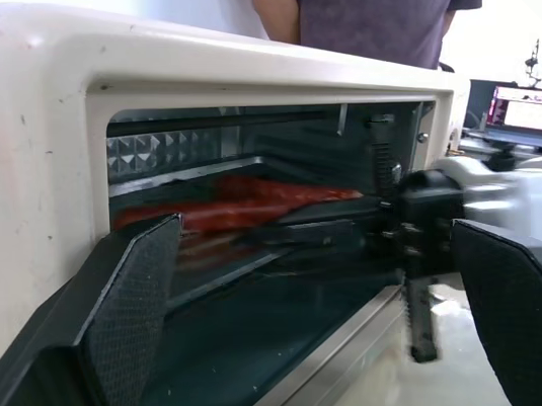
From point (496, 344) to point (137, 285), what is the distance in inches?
2.84

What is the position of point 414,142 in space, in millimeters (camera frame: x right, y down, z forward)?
(117, -50, 321)

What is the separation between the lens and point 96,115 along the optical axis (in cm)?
9.9

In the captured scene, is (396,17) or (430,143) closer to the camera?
(430,143)

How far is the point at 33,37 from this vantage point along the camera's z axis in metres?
0.083

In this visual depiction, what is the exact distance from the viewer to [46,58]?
0.085m

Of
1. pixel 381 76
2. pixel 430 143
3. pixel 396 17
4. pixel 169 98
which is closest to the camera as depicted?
pixel 169 98

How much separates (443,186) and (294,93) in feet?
0.250

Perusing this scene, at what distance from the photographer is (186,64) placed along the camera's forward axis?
11.4 cm

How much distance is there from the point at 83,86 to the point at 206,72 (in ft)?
0.128

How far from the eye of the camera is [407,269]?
18.3 centimetres

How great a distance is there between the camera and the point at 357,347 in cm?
27.3

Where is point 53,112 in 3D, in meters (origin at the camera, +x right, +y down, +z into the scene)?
(-0.047, -0.019, 0.087)

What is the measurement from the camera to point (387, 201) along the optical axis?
192mm

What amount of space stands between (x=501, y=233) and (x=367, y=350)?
216 mm

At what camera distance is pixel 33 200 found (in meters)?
0.088

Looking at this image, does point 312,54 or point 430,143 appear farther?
point 430,143
